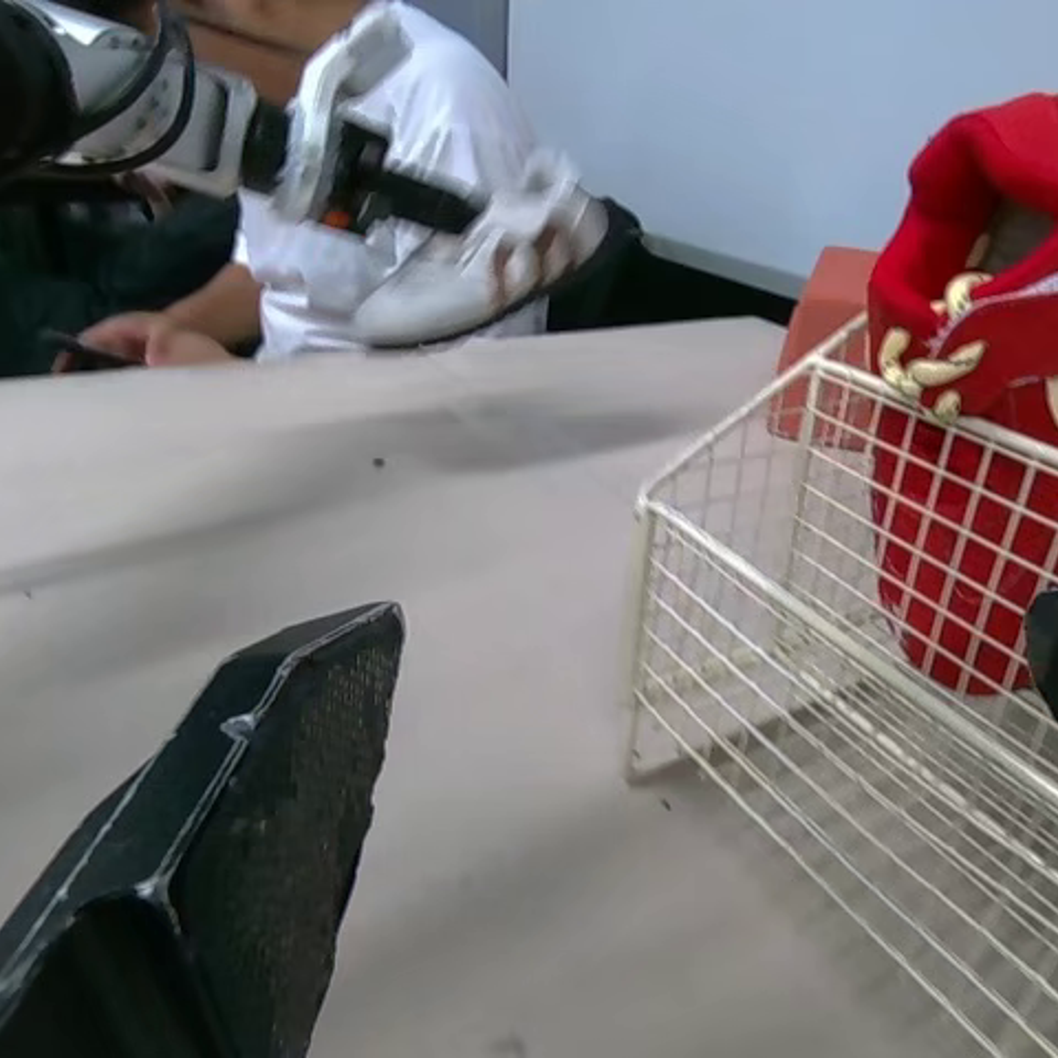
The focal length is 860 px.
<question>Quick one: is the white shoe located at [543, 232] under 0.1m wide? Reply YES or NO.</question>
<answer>YES</answer>
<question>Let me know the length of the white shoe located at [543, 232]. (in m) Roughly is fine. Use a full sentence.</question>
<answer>The physical length of the white shoe located at [543, 232] comes to roughly 0.14m.</answer>
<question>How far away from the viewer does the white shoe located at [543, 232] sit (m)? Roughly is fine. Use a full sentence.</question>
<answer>The distance between the lens and the white shoe located at [543, 232] is 0.49m.</answer>
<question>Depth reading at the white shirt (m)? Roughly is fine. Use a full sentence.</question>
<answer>Looking through the camera, the white shirt is about 0.80m away.</answer>
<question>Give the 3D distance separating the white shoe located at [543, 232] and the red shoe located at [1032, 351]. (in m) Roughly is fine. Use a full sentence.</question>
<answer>The actual distance between the white shoe located at [543, 232] and the red shoe located at [1032, 351] is close to 0.35m.</answer>
